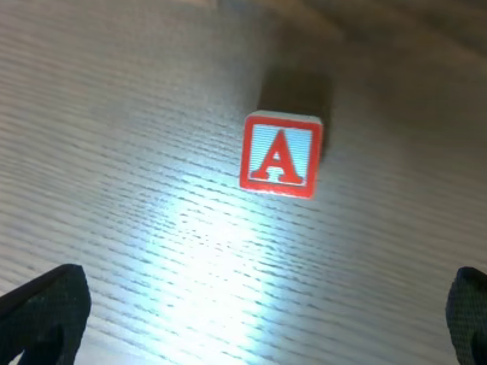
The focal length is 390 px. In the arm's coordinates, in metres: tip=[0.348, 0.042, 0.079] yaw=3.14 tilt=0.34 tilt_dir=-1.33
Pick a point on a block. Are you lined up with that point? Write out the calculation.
Block: pixel (283, 135)
Where the gripper would land: (278, 197)
Error right in the picture ≈ 0.003 m
Error up in the picture ≈ 0.032 m
Picture right, in the arm's axes = (cos(yaw), sin(yaw)) = (cos(3.14), sin(3.14)) = (-1.000, 0.002)
Picture up, in the arm's axes = (-sin(yaw), cos(yaw)) = (-0.002, -1.000)
Move = error right × picture right + error up × picture up = 0.003 × (-1.000, 0.002) + 0.032 × (-0.002, -1.000) = (-0.003, -0.032) m
Goal = tip + move = (0.348, 0.042) + (-0.003, -0.032) = (0.345, 0.010) m
Distance to move = √((-0.003)² + (-0.032)²) = 0.032 m
Lined up (within 0.02 m)? 0.032 ≥ 0.02, so no
